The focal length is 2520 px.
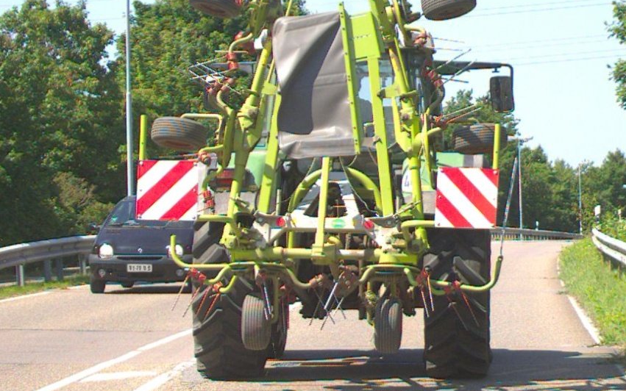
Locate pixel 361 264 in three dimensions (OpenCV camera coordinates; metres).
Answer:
(0.37, 0.52, 19.13)

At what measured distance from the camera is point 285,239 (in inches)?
694

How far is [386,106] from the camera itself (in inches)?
691

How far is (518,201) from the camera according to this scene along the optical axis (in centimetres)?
1682

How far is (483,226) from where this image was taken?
16.9m

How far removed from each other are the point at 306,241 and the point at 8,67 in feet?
141

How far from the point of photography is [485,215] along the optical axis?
16.9 m

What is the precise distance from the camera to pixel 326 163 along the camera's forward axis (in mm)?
19719

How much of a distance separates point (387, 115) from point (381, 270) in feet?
3.54

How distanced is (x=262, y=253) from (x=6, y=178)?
139 ft

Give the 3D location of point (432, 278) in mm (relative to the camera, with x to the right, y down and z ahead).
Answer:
(826, 569, 17380)

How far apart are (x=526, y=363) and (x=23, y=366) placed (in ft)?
13.7

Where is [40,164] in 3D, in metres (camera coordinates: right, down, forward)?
(-6.63, -0.75, 61.66)

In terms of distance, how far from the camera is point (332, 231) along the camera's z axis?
57.2ft

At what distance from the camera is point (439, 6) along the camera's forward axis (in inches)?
717

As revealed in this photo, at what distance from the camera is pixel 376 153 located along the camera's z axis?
1930 centimetres

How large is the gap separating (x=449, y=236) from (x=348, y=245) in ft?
2.32

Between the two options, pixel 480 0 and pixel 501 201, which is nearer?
pixel 501 201

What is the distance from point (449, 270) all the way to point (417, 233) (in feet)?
1.78
